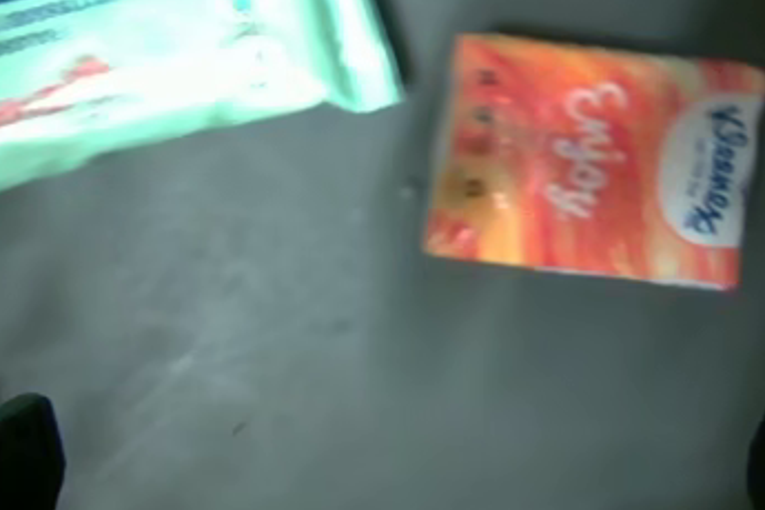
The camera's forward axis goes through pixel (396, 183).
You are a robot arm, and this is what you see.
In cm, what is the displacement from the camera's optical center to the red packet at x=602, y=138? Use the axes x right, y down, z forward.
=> (4.6, -1.0, 16.2)
